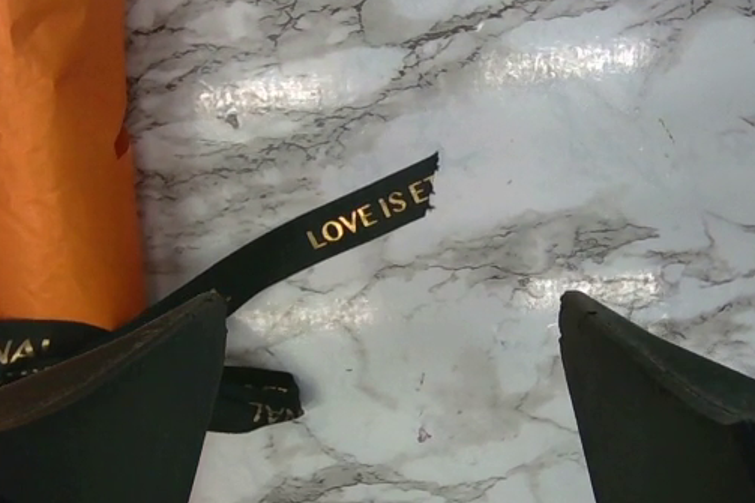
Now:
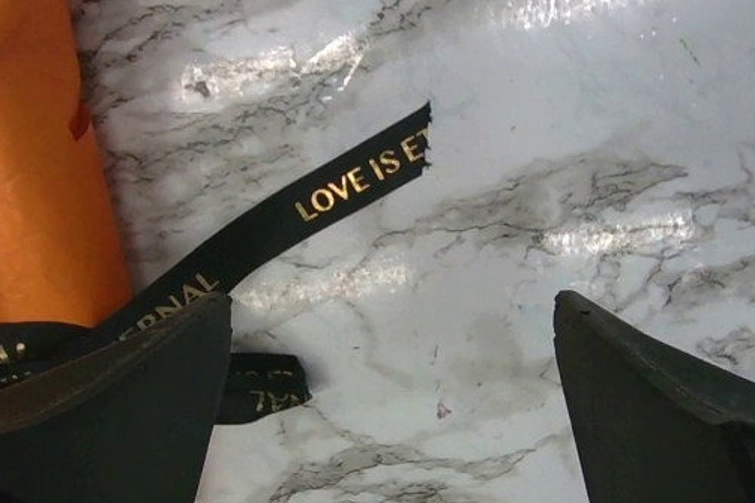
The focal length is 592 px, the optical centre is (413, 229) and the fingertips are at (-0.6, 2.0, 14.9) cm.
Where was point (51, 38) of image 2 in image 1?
[108, 65]
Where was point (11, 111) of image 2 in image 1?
[68, 127]
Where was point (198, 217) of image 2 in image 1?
[215, 237]
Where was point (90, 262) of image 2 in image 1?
[116, 269]
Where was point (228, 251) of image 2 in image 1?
[240, 270]
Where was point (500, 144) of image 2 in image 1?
[497, 195]
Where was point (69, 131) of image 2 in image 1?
[113, 149]
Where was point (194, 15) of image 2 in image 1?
[233, 55]
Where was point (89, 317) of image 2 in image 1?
[109, 320]
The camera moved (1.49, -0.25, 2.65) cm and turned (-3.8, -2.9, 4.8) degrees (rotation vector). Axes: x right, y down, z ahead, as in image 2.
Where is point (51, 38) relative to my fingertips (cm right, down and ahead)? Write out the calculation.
In image 1: (108, 65)
Lens distortion: small
With the camera's turn undone = (108, 65) rotated by (3.8, 2.9, -4.8) degrees = (126, 52)
Parallax in x = 126 - 51 = 75 px
Pixels from centre = 126 - 413 = -287 px
Depth = (focal length * move right - pixels from centre * move ahead) / parallax = (592 * 1.49 - (-287) * 2.65) / 75 = (882.08 - (-760.55)) / 75 = 1642.63 / 75 = 21.9 cm
Right of the camera ~ -13.6 cm
Down from the camera ~ -7.2 cm
From the fingertips = (right, down, depth) - fingertips = (-13.6, -7.2, 21.9) - (-0.6, 2.0, 14.9) = (-13.0, -9.2, 7.0) cm
If I closed now, would that point be between the fingertips? no
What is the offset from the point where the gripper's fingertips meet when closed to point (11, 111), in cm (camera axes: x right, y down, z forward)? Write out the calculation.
In image 1: (68, 127)
Lens distortion: small
With the camera's turn undone = (68, 127) rotated by (3.8, 2.9, -4.8) degrees = (94, 117)
Parallax in x = 94 - 11 = 83 px
Pixels from centre = 94 - 413 = -319 px
Depth = (focal length * move right - pixels from centre * move ahead) / parallax = (592 * 1.49 - (-319) * 2.65) / 83 = (882.08 - (-845.35)) / 83 = 1727.43 / 83 = 20.8 cm
Right of the camera ~ -14.4 cm
Down from the camera ~ -4.2 cm
From the fingertips = (right, down, depth) - fingertips = (-14.4, -4.2, 20.8) - (-0.6, 2.0, 14.9) = (-13.8, -6.2, 5.9) cm
If I closed now, would that point be between the fingertips? no
